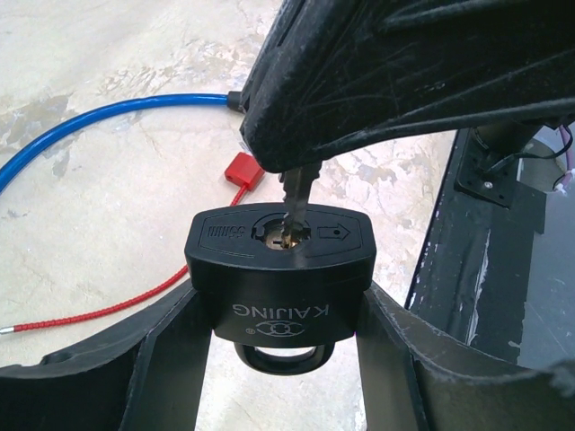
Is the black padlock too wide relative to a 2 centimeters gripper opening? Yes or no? yes
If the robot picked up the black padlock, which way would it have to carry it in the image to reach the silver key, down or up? up
